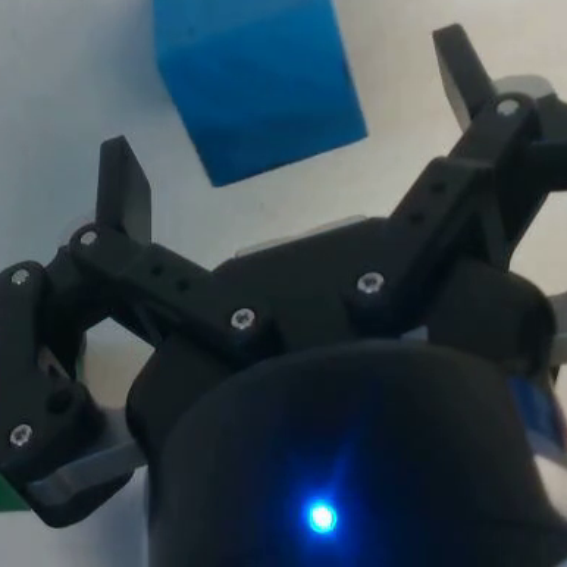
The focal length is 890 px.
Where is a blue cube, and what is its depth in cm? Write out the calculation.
Position in the image: (251, 60)
Edge pixels: (166, 85), (339, 28)
Apparent size = √((339 - 166)² + (85 - 28)²) = 182 px
Physical size ≈ 4.8 cm
Depth = focal length × physical size / apparent size = 890 × 4.8 / 182 = 23.5 cm
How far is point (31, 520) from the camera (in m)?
0.466
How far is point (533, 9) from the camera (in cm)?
28.9
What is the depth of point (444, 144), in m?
0.322
